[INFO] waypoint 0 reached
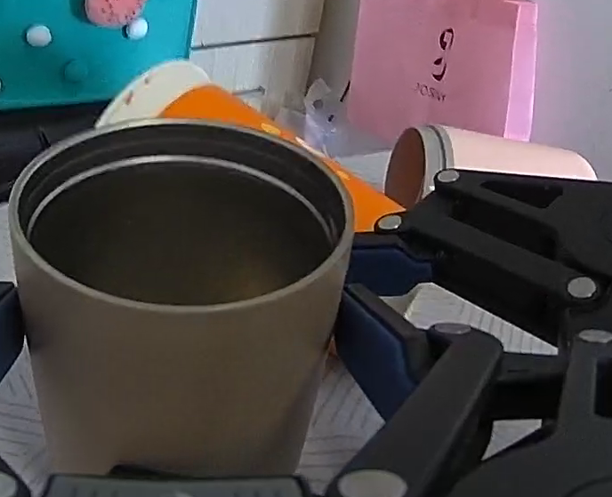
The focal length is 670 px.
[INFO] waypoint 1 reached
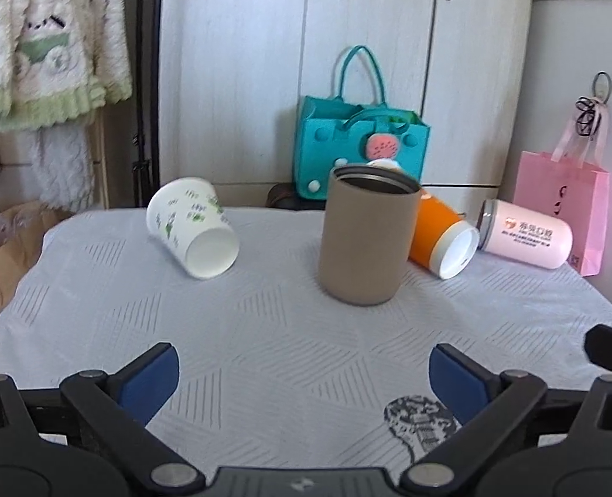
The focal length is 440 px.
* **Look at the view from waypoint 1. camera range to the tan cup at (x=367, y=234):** 32.6 cm.
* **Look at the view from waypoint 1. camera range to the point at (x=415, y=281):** 39.7 cm.
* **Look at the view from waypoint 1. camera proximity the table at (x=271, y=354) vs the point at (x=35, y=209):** The table at (x=271, y=354).
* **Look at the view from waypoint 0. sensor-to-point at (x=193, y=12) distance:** 74.4 cm.
